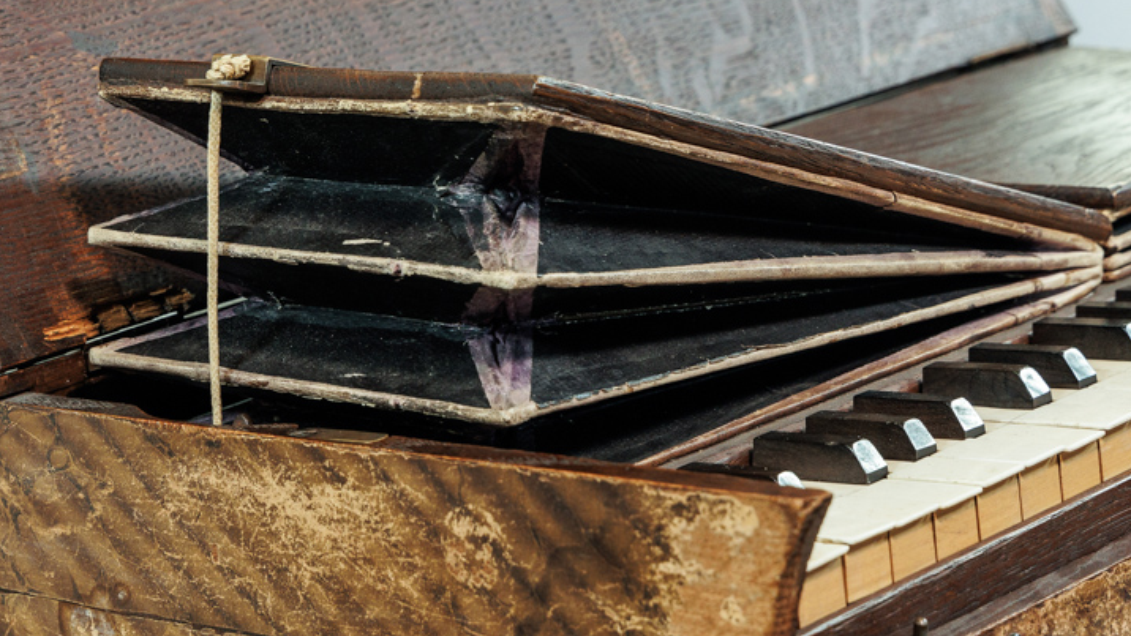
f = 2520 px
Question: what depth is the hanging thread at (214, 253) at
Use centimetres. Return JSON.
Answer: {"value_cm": 88}

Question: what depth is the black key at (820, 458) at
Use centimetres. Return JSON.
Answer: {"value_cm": 86}

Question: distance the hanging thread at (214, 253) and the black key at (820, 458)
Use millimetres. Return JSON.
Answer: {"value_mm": 222}

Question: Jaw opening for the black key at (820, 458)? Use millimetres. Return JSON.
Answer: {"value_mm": 14}

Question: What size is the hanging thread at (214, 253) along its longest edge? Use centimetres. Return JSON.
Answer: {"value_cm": 11}

